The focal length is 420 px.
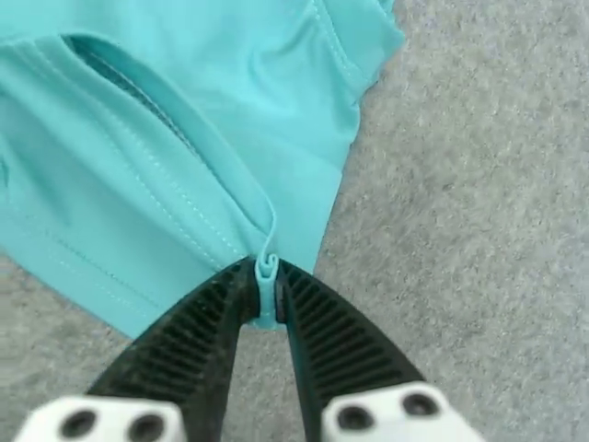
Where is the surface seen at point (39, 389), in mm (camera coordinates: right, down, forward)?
(-97, 67, 162)

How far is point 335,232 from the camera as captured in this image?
0.674ft

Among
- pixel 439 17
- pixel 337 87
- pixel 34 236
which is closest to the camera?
pixel 34 236

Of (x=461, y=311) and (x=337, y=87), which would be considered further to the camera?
(x=461, y=311)

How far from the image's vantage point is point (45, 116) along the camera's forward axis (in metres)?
0.146

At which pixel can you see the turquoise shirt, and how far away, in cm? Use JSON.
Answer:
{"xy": [183, 121], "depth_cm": 16.5}

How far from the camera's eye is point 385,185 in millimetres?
214

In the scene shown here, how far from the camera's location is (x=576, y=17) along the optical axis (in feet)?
0.847

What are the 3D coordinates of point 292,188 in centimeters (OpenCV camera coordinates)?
(0.1, -1.2, 18.7)

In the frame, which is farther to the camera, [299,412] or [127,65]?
[299,412]

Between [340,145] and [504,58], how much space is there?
0.121 m

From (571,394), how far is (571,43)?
23.5 centimetres

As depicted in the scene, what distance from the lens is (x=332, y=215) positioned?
0.204m

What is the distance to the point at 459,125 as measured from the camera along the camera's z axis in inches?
9.02

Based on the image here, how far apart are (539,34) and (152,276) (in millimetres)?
254

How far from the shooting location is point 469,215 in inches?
9.38

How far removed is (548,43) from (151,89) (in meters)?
0.232

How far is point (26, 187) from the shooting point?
0.495ft
